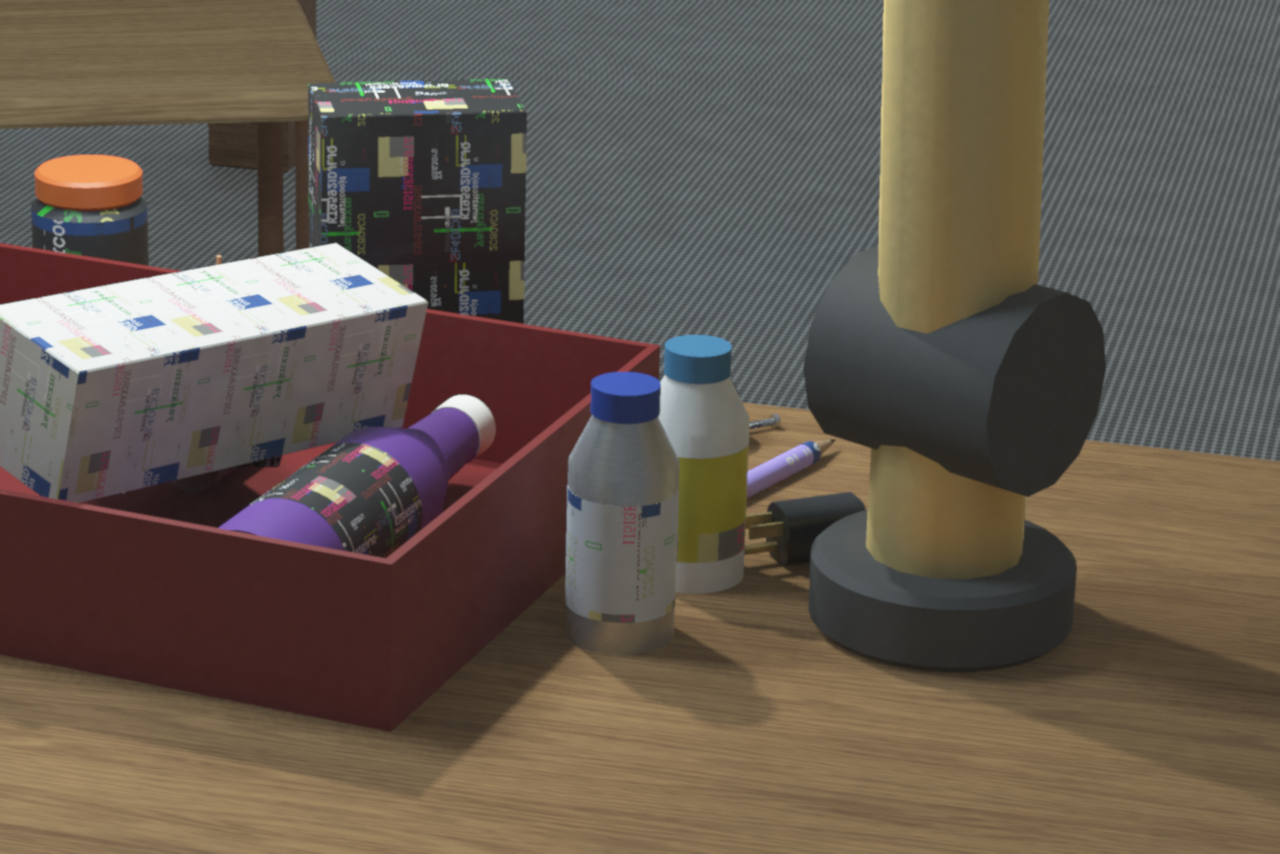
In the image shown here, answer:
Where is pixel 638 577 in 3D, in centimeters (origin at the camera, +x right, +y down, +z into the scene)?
(-0.1, 6.5, 157.9)

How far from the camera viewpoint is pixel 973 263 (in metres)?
1.54

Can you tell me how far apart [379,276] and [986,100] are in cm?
33.0

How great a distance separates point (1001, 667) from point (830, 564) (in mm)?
87

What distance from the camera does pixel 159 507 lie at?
68.04 inches

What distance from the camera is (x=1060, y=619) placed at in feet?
5.24

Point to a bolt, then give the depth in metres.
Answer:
[770, 422], 1.855 metres

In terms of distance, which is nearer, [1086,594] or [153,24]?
[1086,594]

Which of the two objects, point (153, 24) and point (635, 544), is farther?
point (153, 24)

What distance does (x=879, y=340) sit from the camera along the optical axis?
5.127 ft

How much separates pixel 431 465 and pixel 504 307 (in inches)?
7.34

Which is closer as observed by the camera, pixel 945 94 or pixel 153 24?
pixel 945 94

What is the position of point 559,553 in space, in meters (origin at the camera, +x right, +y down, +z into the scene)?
(-0.037, 0.057, 1.662)

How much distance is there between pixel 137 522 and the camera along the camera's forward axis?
152.4 centimetres

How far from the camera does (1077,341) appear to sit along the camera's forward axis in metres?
1.57

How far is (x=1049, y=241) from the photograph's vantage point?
4682 millimetres

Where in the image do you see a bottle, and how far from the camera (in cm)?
[622,521], 156.8 cm

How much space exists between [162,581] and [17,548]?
6.9 centimetres

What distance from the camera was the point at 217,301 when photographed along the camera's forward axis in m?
1.64
